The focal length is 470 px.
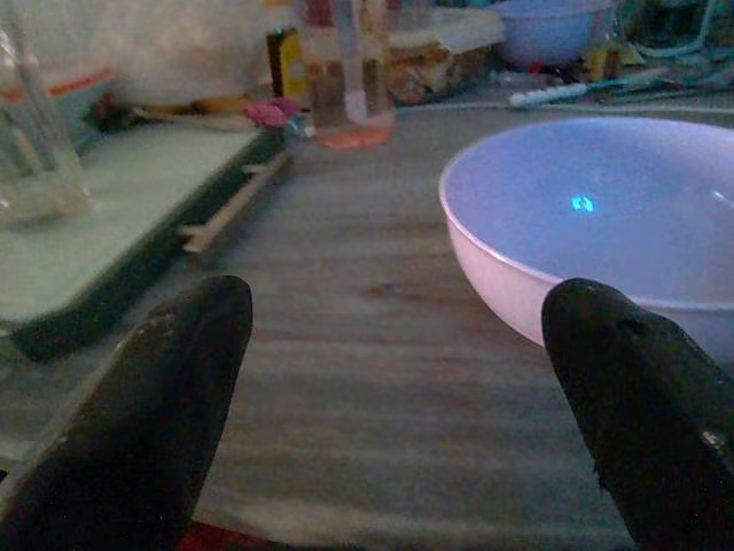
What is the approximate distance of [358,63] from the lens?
1.201 feet

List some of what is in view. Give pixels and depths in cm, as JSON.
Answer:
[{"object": "lilac bowl", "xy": [585, 218], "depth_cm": 22.0}]

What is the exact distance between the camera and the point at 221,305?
82 millimetres

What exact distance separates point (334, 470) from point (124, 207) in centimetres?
23.3

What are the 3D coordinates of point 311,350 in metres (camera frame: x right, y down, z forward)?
(-0.025, 0.034, 0.204)

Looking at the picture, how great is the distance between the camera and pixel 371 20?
0.355m

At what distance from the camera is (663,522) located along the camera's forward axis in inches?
2.49

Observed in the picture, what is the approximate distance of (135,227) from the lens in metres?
0.277

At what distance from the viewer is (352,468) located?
0.158 metres

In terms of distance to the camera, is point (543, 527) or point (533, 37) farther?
point (533, 37)

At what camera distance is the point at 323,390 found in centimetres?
18.6

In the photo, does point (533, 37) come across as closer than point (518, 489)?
No

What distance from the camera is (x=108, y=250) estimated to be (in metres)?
0.259

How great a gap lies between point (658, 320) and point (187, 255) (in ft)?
0.785

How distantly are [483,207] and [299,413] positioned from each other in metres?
0.112

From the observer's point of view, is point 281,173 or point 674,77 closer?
point 281,173

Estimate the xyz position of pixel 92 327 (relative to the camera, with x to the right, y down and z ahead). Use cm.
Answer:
(-13.5, 2.6, 22.7)

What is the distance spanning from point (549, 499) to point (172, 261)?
0.230 metres
